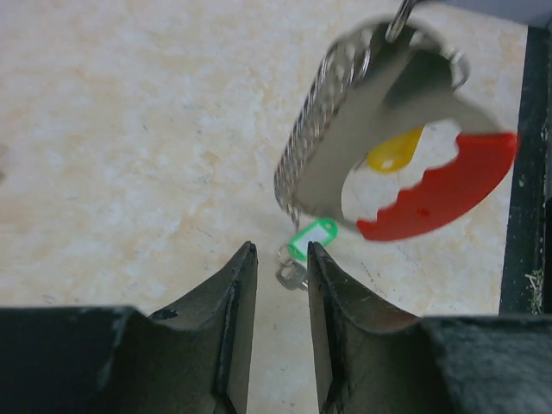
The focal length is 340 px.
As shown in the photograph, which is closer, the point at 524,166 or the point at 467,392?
the point at 467,392

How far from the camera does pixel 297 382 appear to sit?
0.23m

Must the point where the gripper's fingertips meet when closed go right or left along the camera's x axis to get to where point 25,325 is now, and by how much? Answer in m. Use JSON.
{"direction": "left", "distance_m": 0.026}

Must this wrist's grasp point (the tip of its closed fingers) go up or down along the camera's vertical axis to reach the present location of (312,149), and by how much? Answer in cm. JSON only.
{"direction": "up", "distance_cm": 4.4}

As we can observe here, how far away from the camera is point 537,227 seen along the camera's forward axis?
31.7 centimetres

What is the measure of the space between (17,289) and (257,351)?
0.611ft

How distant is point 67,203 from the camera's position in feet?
0.96

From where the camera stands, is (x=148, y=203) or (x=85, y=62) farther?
(x=85, y=62)

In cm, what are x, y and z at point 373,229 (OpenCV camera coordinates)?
(5.3, 1.3, 19.0)

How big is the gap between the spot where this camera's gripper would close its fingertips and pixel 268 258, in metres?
0.13

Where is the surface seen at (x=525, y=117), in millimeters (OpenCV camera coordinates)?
(293, -107, 398)

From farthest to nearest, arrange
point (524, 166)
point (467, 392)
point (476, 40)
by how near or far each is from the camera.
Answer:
point (476, 40), point (524, 166), point (467, 392)

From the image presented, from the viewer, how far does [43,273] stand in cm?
25.7

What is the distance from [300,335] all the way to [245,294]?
0.16m

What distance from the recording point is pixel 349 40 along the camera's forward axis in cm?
11.4

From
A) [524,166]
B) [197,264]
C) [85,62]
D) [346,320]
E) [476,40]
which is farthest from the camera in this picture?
[476,40]

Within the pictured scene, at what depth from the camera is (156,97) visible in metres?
0.37

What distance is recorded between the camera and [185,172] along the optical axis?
317mm

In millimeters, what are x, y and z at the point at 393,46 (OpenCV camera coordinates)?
(36, -52, 107)

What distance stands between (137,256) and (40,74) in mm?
279

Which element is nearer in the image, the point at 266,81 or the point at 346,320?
the point at 346,320

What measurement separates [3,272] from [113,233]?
0.08m

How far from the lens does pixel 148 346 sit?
3.9cm

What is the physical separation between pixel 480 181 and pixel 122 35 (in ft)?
1.53

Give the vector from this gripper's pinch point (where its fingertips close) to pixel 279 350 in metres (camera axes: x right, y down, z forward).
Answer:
(-0.002, 0.081, 0.086)

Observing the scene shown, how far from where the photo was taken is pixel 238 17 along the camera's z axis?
1.538ft

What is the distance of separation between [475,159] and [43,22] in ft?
1.80
